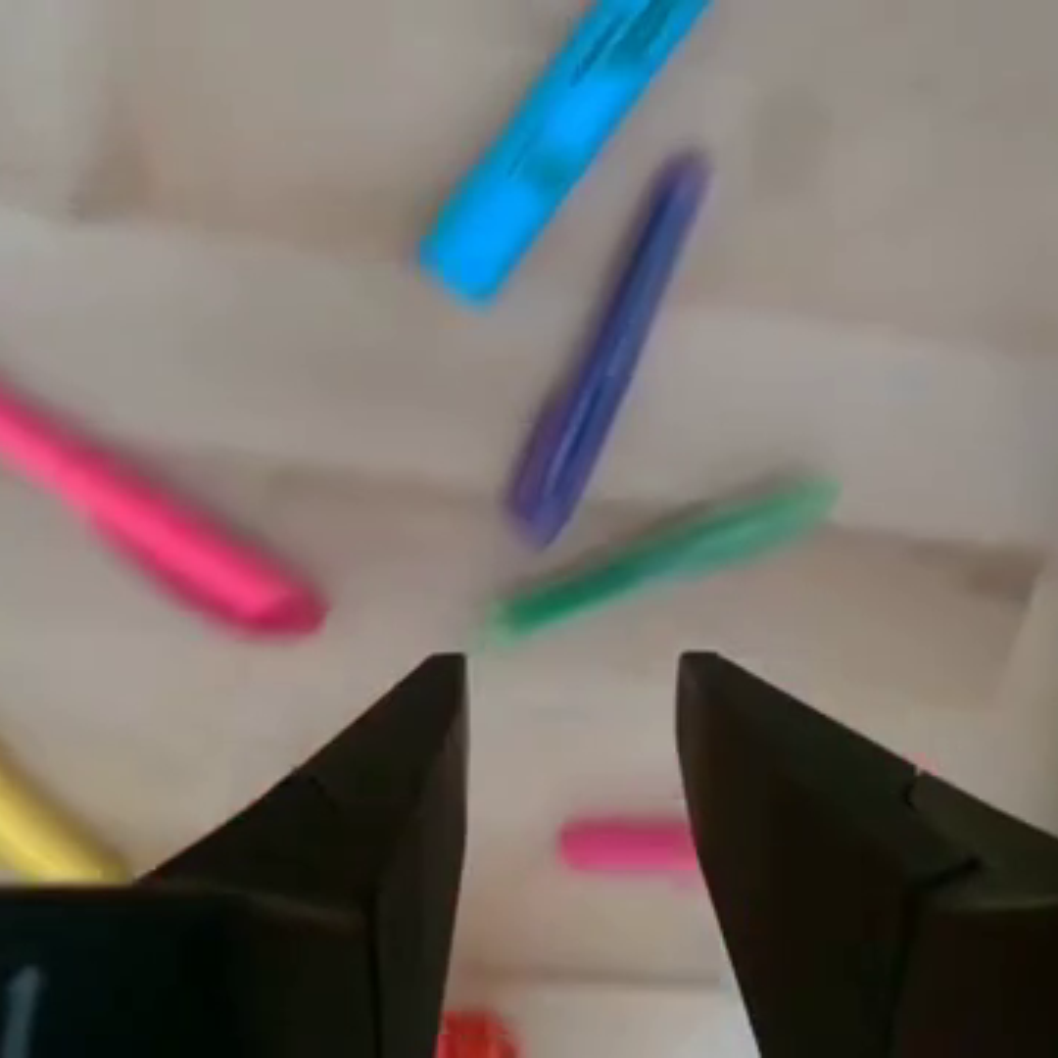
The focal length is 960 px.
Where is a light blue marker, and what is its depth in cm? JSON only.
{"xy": [515, 189], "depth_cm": 18.5}
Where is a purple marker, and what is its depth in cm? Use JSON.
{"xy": [580, 412], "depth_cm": 21.3}
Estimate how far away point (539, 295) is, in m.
0.207
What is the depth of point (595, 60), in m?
0.180
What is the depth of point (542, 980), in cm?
26.3
